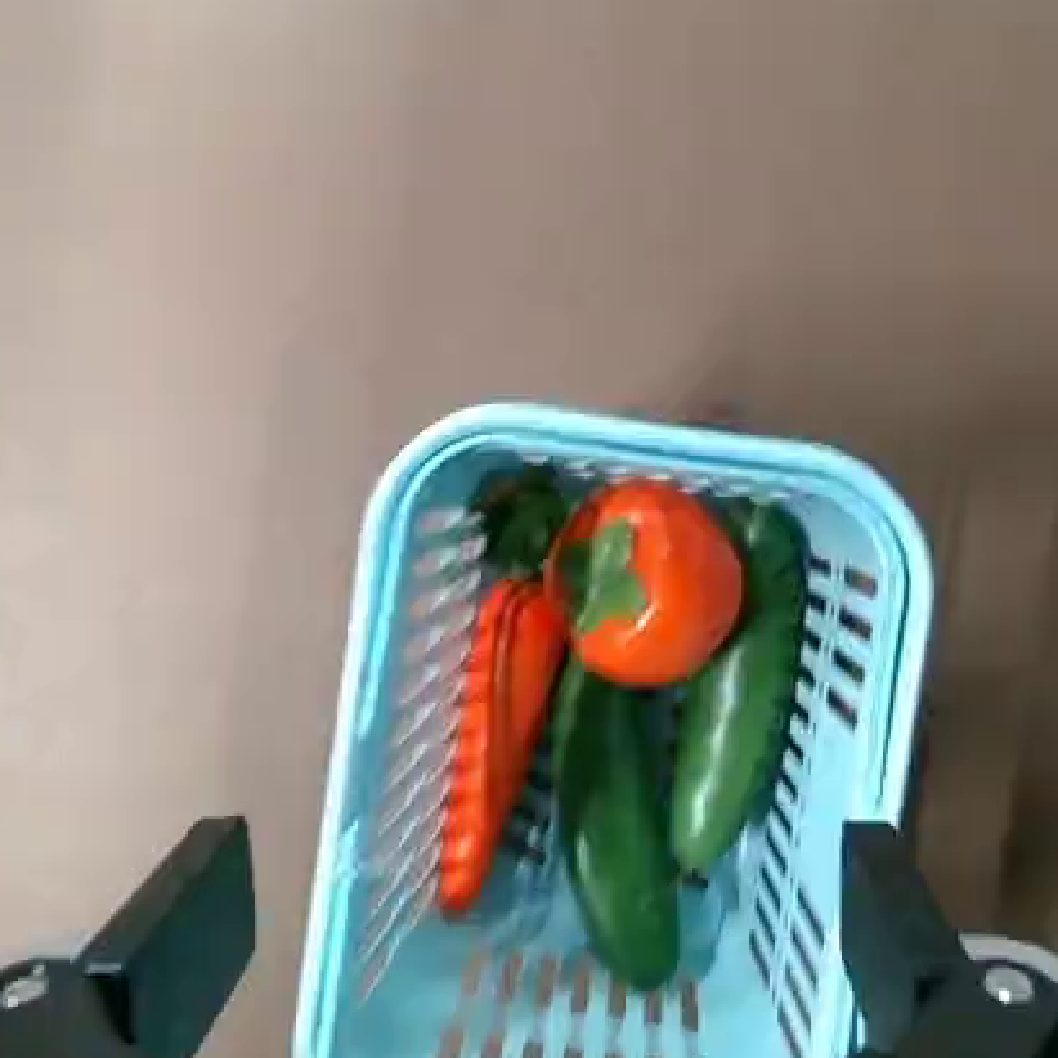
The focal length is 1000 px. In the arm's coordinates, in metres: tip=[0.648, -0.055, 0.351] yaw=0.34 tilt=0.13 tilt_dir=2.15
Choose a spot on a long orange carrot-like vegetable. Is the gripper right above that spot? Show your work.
Long orange carrot-like vegetable: at (490, 734)
Going straight down, the gripper lands at: (610, 617)
Offset right in the image ≈ -0.058 m
Offset up in the image ≈ -0.060 m
Image right, in the arm's axes = (cos(yaw), sin(yaw)) = (cos(0.34), sin(0.34)) = (0.943, 0.333)
Image up, in the arm's axes = (-sin(yaw), cos(yaw)) = (-0.333, 0.943)
Move = offset right * image right + offset up * image up = -0.058 * (0.943, 0.333) + (-0.060) * (-0.333, 0.943) = (-0.035, -0.076) m
Target = tip + move = (0.648, -0.055) + (-0.035, -0.076) = (0.613, -0.131) m
Length of the move = sqrt((-0.035)^2 + (-0.076)^2) = 0.084 m
Lined up (within 0.02 m)? 0.084 >= 0.02, so no
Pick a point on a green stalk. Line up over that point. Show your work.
Green stalk: at (606, 577)
Going straight down, the gripper lands at: (610, 617)
Offset right in the image ≈ -0.002 m
Offset up in the image ≈ 0.016 m
Image right, in the arm's axes = (cos(yaw), sin(yaw)) = (cos(0.34), sin(0.34)) = (0.943, 0.333)
Image up, in the arm's axes = (-sin(yaw), cos(yaw)) = (-0.333, 0.943)
Move = offset right * image right + offset up * image up = -0.002 * (0.943, 0.333) + 0.016 * (-0.333, 0.943) = (-0.007, 0.014) m
Target = tip + move = (0.648, -0.055) + (-0.007, 0.014) = (0.641, -0.041) m
Length of the move = sqrt((-0.007)^2 + 0.014^2) = 0.016 m
Lined up before the move (within 0.02 m)? 0.016 < 0.02, so yes
